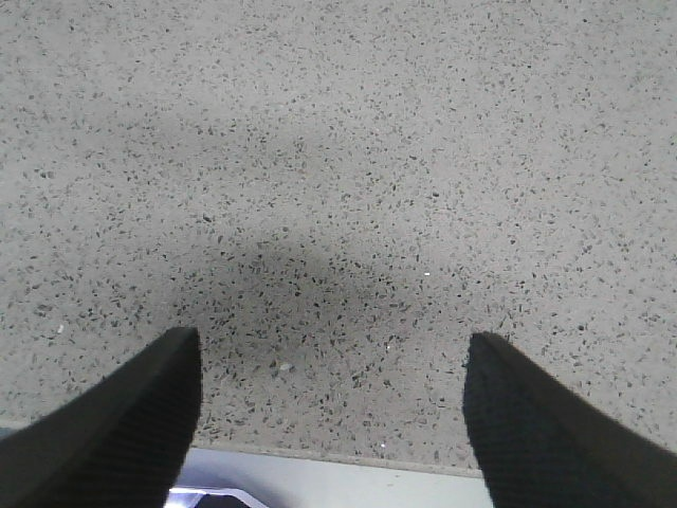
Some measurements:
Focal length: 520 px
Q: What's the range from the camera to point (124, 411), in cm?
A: Point (124, 411) sits about 7.9 cm away.
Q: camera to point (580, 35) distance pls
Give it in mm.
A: The depth is 314 mm.
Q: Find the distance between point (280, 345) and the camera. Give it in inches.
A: Its depth is about 9.5 in.
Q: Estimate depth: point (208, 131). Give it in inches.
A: I'd say 11.0 in.
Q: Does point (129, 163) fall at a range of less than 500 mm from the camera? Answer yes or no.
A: yes
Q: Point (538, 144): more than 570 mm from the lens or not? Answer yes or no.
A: no
